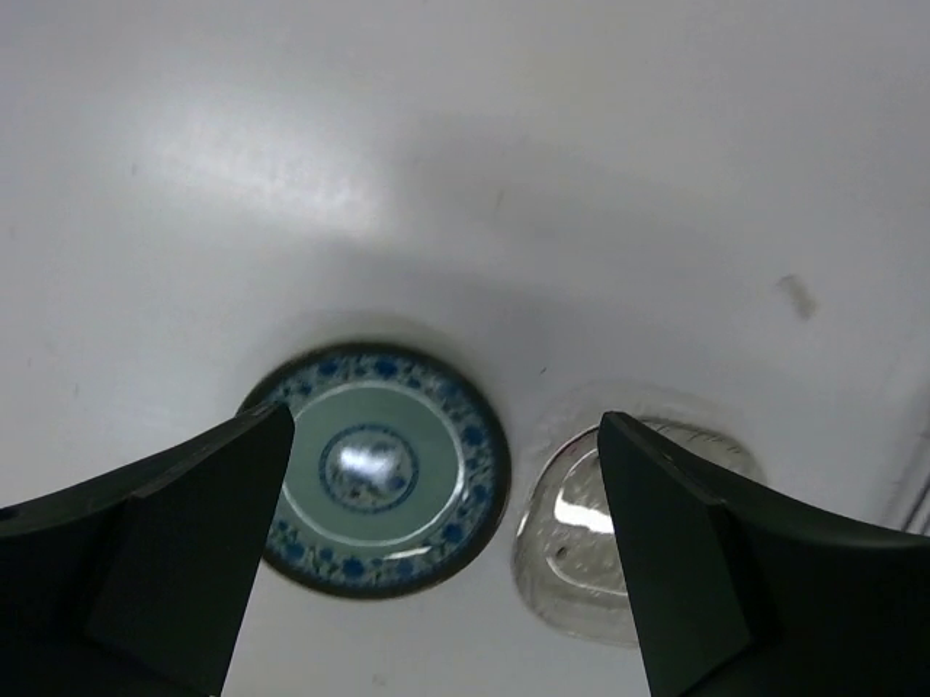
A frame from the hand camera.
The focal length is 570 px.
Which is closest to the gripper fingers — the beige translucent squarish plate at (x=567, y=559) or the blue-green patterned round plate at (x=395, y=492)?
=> The blue-green patterned round plate.
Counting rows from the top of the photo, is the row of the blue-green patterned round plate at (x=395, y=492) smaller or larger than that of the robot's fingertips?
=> Larger.
